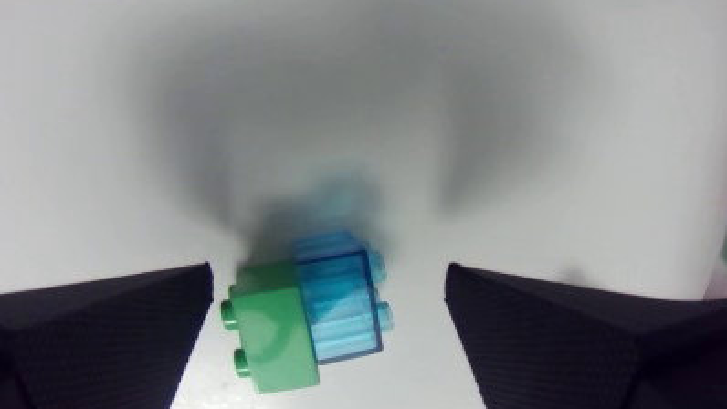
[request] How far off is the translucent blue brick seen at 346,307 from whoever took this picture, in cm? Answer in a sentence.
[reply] The estimated depth of the translucent blue brick seen at 346,307 from the camera is 11.1 cm.
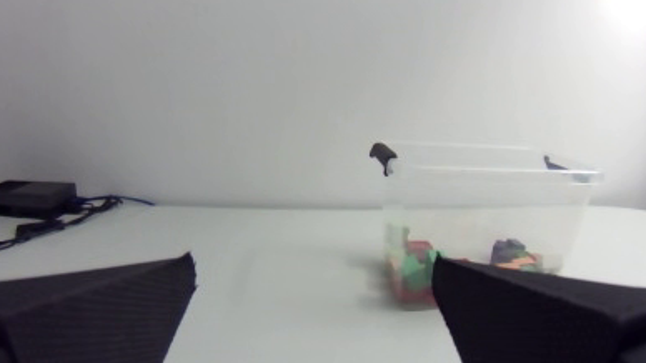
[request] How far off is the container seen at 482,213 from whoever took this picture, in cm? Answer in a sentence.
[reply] The estimated depth of the container seen at 482,213 from the camera is 38.8 cm.
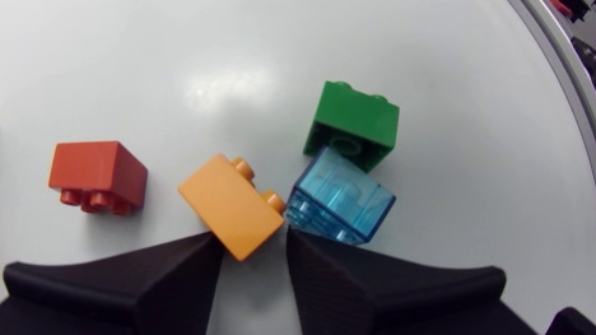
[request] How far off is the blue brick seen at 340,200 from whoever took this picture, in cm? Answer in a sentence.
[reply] The estimated depth of the blue brick seen at 340,200 from the camera is 9.5 cm.
